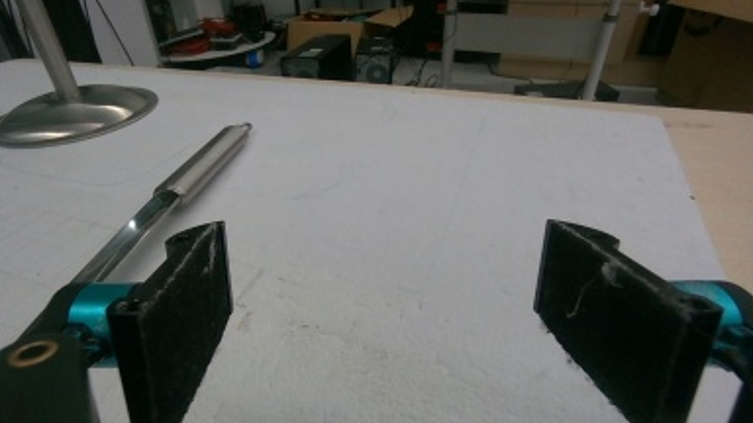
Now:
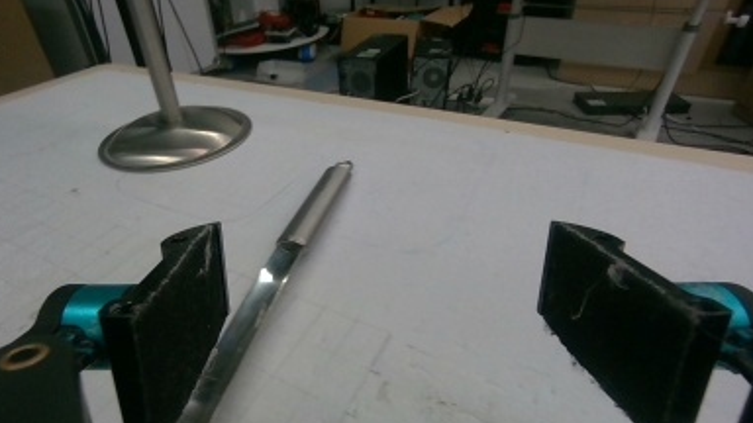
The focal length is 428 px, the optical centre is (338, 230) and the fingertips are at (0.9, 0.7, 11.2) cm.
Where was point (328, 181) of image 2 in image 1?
[221, 139]
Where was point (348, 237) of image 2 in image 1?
[235, 189]
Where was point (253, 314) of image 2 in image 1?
[112, 258]
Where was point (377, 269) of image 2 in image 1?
[260, 214]
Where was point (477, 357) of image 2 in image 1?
[349, 283]
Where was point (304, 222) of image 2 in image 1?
[187, 174]
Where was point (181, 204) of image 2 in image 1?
[67, 173]
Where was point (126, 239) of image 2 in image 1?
out of view
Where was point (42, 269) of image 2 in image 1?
out of view
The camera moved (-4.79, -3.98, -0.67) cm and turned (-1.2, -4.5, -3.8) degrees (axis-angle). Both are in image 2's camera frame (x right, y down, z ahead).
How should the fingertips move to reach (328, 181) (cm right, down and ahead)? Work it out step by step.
Match in image 1: (221, 139)
Lens distortion: small
Without the rotation = (221, 139) rotated by (1.2, 4.5, 3.8) degrees = (262, 125)
Shift in x = 262 - 328 = -66 px
Pixels from centre = 262 - 338 = -76 px
Depth = (focal length * move right - pixels from centre * move ahead) / shift = (428 * (-4.79) - (-76) * (-0.67)) / (-66) = (-2050.12 - 50.92) / (-66) = -2101.04 / (-66) = 31.8 cm
Right of the camera = (x - centre x) * depth / focal length = (328 - 338) * 31.8 / 428 = -0.7 cm
Down from the camera = (y - centre y) * depth / focal length = (181 - 230) * 31.8 / 428 = -3.6 cm
From the fingertips = (right, down, depth) - fingertips = (-0.7, -3.6, 31.8) - (0.9, 0.7, 11.2) = (-1.6, -4.3, 20.6) cm
Between the fingers? no
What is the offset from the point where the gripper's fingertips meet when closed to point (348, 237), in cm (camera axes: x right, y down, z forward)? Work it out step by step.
Match in image 1: (235, 189)
Lens distortion: small
Without the rotation = (235, 189) rotated by (1.2, 4.5, 3.8) degrees = (273, 175)
Shift in x = 273 - 348 = -75 px
Pixels from centre = 273 - 338 = -65 px
Depth = (focal length * move right - pixels from centre * move ahead) / shift = (428 * (-4.79) - (-65) * (-0.67)) / (-75) = (-2050.12 - 43.55) / (-75) = -2093.67 / (-75) = 27.9 cm
Right of the camera = (x - centre x) * depth / focal length = (348 - 338) * 27.9 / 428 = 0.7 cm
Down from the camera = (y - centre y) * depth / focal length = (237 - 230) * 27.9 / 428 = 0.5 cm
From the fingertips = (right, down, depth) - fingertips = (0.7, 0.5, 27.9) - (0.9, 0.7, 11.2) = (-0.2, -0.2, 16.7) cm
Between the fingers? no
